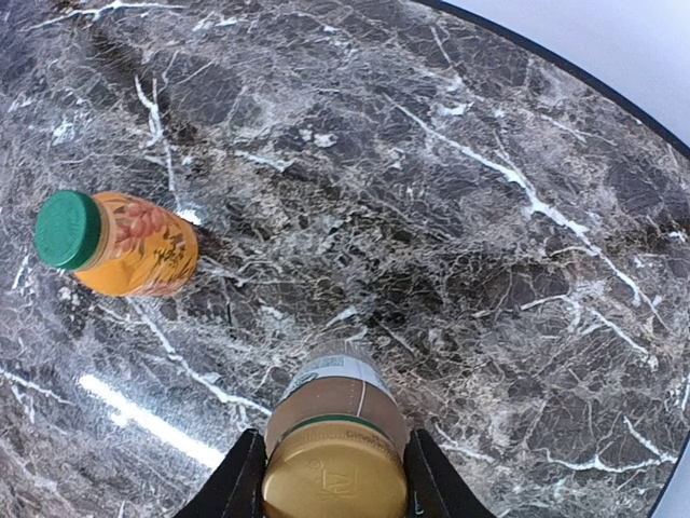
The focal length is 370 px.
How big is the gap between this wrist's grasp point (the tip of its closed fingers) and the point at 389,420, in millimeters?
23

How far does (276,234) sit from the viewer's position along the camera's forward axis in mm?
261

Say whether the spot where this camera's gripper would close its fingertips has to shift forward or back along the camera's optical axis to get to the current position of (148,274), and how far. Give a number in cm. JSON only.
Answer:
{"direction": "forward", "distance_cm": 10.6}

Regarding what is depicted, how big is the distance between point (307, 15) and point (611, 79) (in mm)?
300

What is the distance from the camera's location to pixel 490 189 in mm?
258

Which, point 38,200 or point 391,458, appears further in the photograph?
point 38,200

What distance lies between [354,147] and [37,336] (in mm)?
328

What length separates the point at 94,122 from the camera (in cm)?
27.8

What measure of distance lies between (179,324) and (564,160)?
1.093 ft

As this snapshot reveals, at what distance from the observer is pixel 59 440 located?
0.250 metres

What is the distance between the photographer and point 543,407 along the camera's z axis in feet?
0.789

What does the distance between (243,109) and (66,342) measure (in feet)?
0.823

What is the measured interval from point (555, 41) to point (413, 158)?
0.661 ft

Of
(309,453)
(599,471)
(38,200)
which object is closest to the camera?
(309,453)

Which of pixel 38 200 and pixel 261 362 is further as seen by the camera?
pixel 38 200

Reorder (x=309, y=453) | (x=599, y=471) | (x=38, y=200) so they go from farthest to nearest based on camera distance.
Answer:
1. (x=38, y=200)
2. (x=599, y=471)
3. (x=309, y=453)

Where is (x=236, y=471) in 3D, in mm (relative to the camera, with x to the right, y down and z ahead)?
(-21, 46, 70)

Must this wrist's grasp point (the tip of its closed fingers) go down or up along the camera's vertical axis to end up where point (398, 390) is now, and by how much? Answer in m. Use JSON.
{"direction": "down", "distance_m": 0.040}

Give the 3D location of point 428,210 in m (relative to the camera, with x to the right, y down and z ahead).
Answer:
(0.067, -0.035, 0.258)

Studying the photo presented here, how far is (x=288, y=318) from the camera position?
25.5 centimetres

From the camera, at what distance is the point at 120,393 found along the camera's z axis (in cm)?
25.3

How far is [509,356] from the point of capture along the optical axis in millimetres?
246

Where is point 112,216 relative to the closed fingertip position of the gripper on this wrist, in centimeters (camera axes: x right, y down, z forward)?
(-11.6, -7.5, 7.4)

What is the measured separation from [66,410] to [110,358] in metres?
0.080

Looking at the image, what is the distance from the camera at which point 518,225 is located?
10.04 inches

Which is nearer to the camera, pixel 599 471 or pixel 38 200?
pixel 599 471

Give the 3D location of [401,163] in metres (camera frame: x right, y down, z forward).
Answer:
(0.049, -0.071, 0.262)
